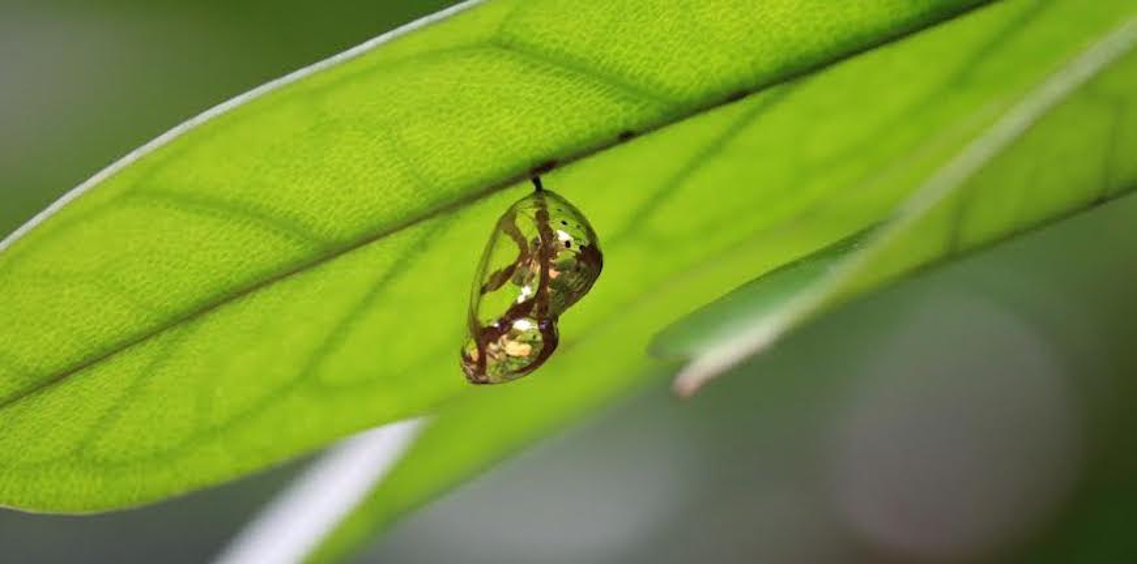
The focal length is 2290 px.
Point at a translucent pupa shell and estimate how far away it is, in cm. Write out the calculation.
Location: (527, 286)
Endpoints: (482, 383), (566, 200)
Size in pixels = sqrt((566 - 482)**2 + (383 - 200)**2) = 201 px
Actual size ~ 1.9 cm
Depth = focal length * actual size / size in pixels = 2290 * 1.9 / 201 = 21.6 cm
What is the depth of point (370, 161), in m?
0.20
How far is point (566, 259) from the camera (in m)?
0.21
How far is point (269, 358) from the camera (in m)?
0.21
